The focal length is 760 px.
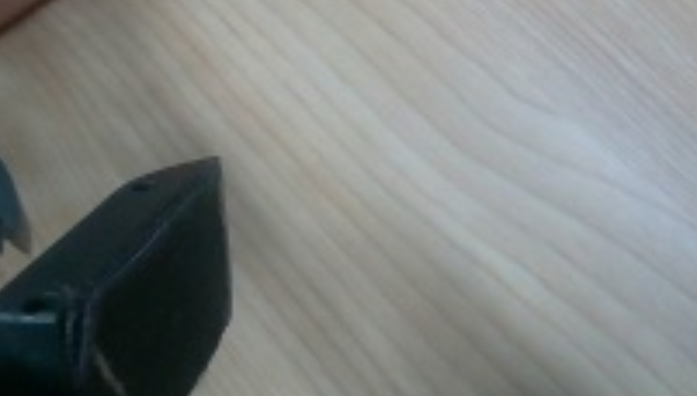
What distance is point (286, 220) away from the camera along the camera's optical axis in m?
0.18

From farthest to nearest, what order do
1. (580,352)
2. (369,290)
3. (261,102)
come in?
(261,102) → (369,290) → (580,352)

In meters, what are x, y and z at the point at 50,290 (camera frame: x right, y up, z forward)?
(-0.024, -0.008, 0.066)

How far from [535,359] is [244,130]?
93 mm

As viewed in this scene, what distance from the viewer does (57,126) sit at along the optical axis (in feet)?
0.71

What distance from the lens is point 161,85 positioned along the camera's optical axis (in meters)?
0.21

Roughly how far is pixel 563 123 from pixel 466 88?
26mm

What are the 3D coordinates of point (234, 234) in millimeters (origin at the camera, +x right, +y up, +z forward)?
(-26, -8, 181)

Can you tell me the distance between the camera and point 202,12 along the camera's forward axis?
0.22 meters

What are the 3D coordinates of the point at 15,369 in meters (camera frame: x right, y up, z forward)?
(-0.026, -0.014, 0.064)

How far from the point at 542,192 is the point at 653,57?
43mm

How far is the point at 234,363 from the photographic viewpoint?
166 mm

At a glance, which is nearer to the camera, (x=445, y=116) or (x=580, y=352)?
(x=580, y=352)

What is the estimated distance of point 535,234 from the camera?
0.16 m

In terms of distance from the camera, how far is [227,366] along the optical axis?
0.545ft

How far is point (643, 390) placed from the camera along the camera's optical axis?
0.446 feet

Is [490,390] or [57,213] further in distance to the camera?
[57,213]

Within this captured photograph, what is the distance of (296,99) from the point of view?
19.4 centimetres

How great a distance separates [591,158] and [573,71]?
24 millimetres

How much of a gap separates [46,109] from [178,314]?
15.7cm

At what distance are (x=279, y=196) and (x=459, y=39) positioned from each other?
0.06 metres

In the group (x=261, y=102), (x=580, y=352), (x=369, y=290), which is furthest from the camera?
(x=261, y=102)

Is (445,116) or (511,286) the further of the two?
(445,116)
